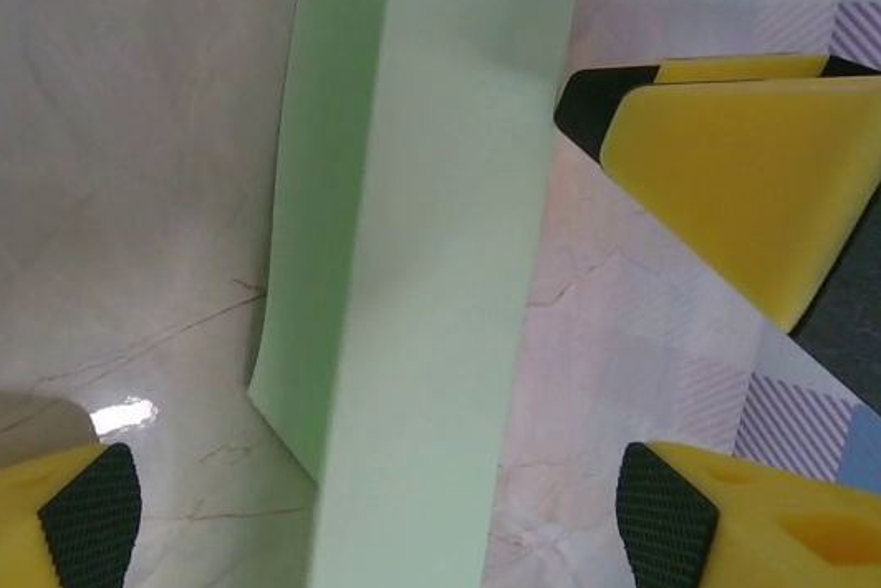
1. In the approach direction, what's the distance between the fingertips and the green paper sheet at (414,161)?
5.2 centimeters
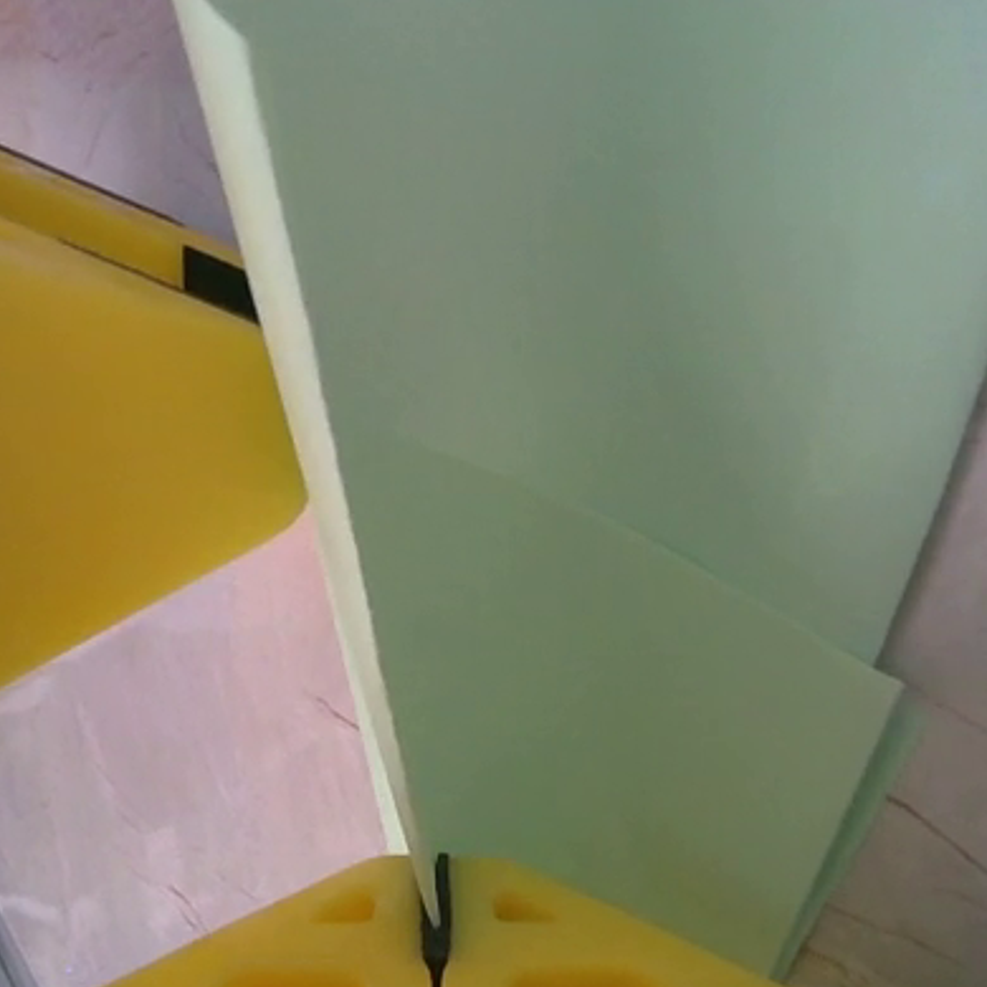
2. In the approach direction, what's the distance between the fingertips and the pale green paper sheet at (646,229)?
0.9 centimeters
